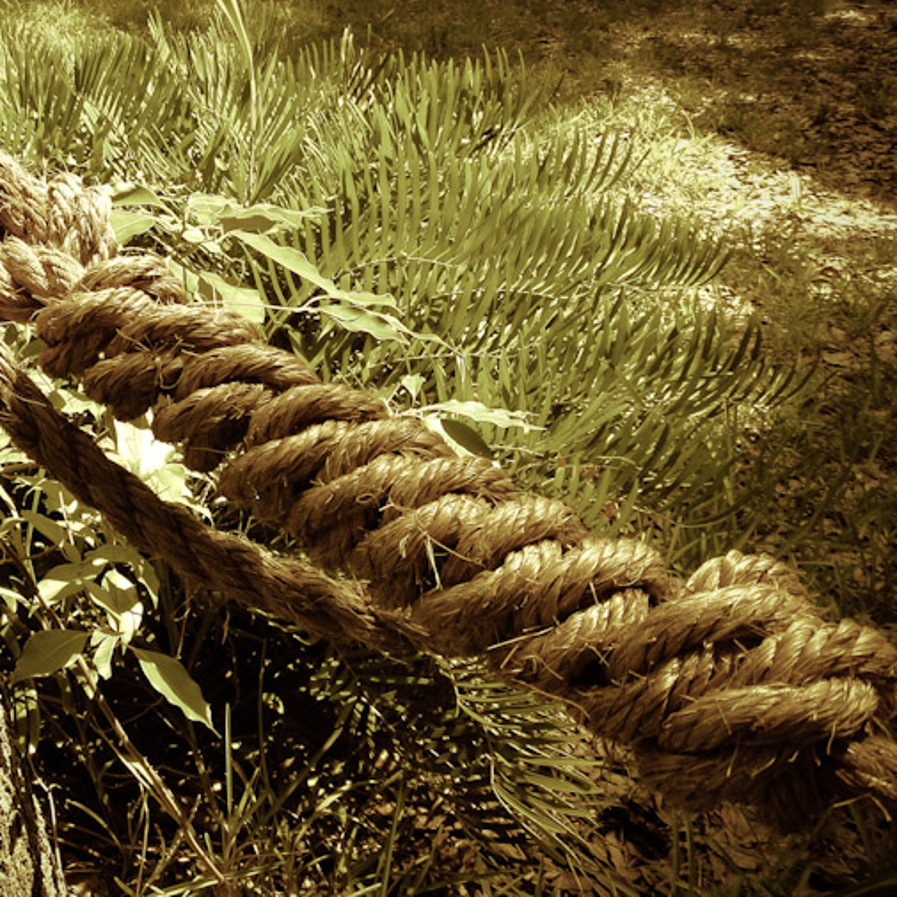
<question>The green leaf at pixel <484, 414> and the thick braided rope at pixel <382, 507>: which of them is farther from the lens?</question>
<answer>the green leaf</answer>
